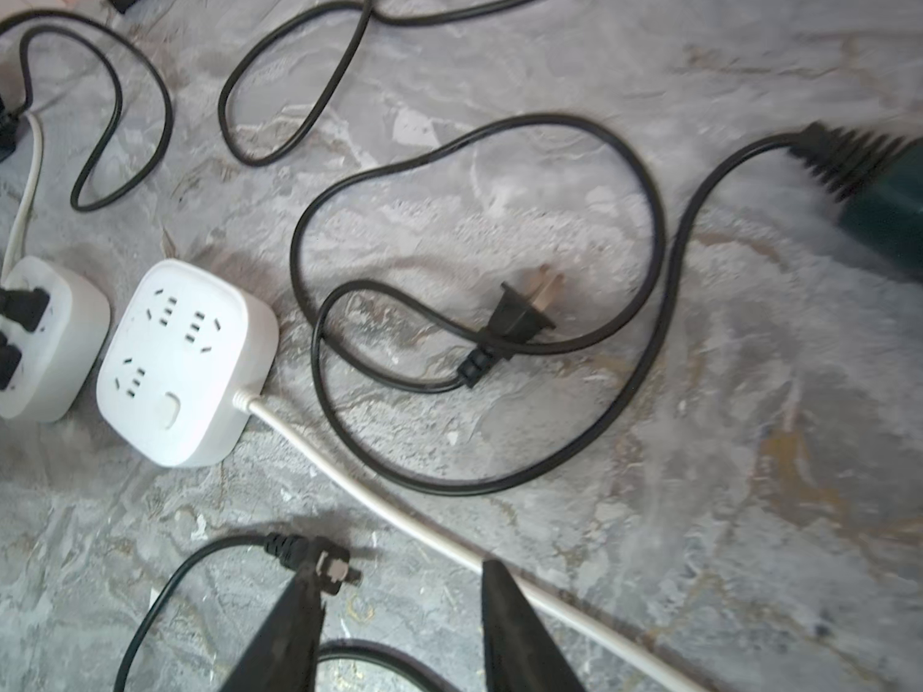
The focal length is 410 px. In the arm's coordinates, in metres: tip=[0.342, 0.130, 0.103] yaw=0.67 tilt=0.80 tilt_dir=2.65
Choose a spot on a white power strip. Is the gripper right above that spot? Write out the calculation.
White power strip: at (196, 339)
Going straight down, the gripper lands at: (487, 531)
Offset right in the picture: about -0.150 m
Offset up in the picture: about 0.087 m
Picture right, in the arm's axes = (cos(yaw), sin(yaw)) = (cos(0.67), sin(0.67)) = (0.784, 0.621)
Picture up, in the arm's axes = (-sin(yaw), cos(yaw)) = (-0.621, 0.784)
Move = offset right * picture right + offset up * picture up = -0.150 * (0.784, 0.621) + 0.087 * (-0.621, 0.784) = (-0.172, -0.025) m
Target = tip + move = (0.342, 0.130) + (-0.172, -0.025) = (0.170, 0.105) m
Distance to move = sqrt((-0.172)^2 + (-0.025)^2) = 0.174 m
Lined up (within 0.02 m)? 0.174 >= 0.02, so no
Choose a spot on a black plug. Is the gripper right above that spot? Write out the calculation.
Black plug: at (298, 551)
Going straight down, the gripper lands at: (487, 531)
Offset right in the picture: about -0.084 m
Offset up in the picture: about -0.010 m
Picture right, in the arm's axes = (cos(yaw), sin(yaw)) = (cos(0.67), sin(0.67)) = (0.784, 0.621)
Picture up, in the arm's axes = (-sin(yaw), cos(yaw)) = (-0.621, 0.784)
Move = offset right * picture right + offset up * picture up = -0.084 * (0.784, 0.621) + (-0.010) * (-0.621, 0.784) = (-0.060, -0.060) m
Target = tip + move = (0.342, 0.130) + (-0.060, -0.060) = (0.282, 0.070) m
Distance to move = sqrt((-0.060)^2 + (-0.060)^2) = 0.085 m
Lined up (within 0.02 m)? 0.085 >= 0.02, so no
